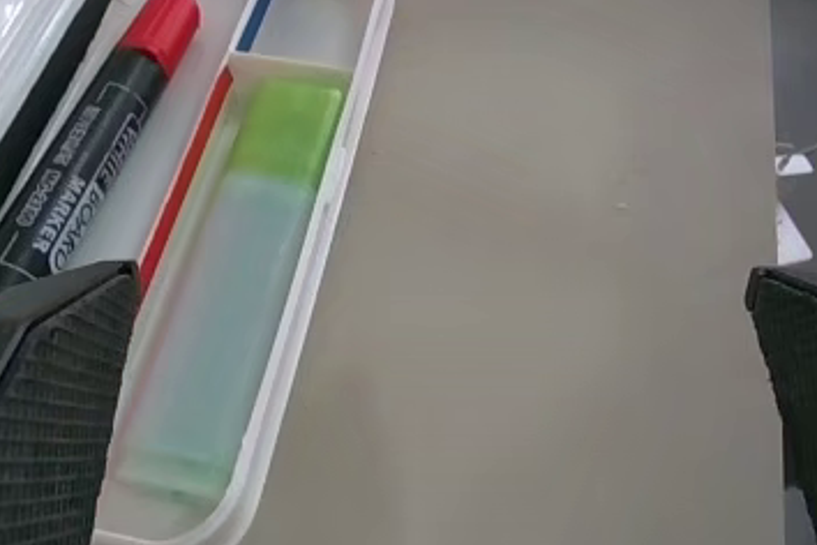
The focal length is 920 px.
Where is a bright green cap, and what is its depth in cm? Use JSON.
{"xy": [285, 139], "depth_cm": 25.2}
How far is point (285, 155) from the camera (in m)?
0.249
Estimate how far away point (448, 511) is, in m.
0.195
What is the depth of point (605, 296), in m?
0.229
